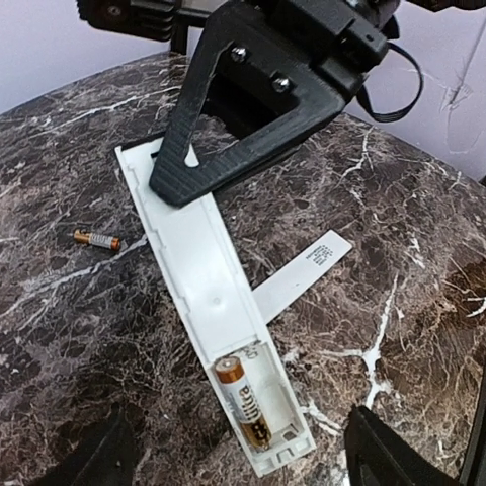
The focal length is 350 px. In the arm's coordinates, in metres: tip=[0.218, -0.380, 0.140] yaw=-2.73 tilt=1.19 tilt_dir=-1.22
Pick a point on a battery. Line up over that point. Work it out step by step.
Battery: pixel (228, 369)
Going straight down, the gripper lands at: (213, 473)
Offset right in the image ≈ -0.002 m
Offset up in the image ≈ 0.027 m
Image right, in the arm's axes = (cos(yaw), sin(yaw)) = (cos(-2.73), sin(-2.73)) = (-0.916, -0.400)
Image up, in the arm's axes = (-sin(yaw), cos(yaw)) = (0.400, -0.916)
Move = offset right × image right + offset up × image up = -0.002 × (-0.916, -0.400) + 0.027 × (0.400, -0.916) = (0.013, -0.024) m
Target = tip + move = (0.218, -0.380) + (0.013, -0.024) = (0.231, -0.404) m
Length of the move = √(0.013² + (-0.024)²) = 0.027 m
Lined up before moving (within 0.02 m)? 0.027 ≥ 0.02, so no
